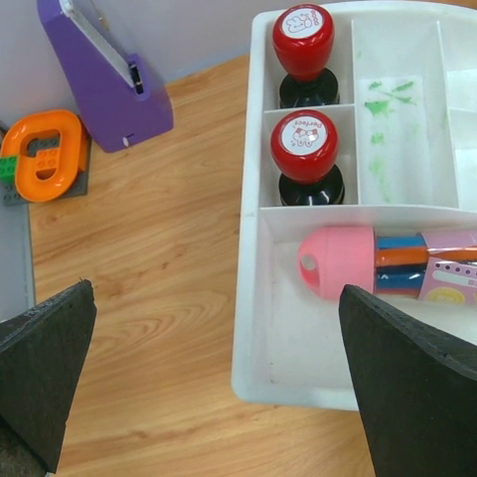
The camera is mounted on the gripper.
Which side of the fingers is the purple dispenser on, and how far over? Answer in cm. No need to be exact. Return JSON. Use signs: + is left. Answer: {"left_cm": 12}
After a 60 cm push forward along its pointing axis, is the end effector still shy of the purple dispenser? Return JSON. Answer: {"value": false}
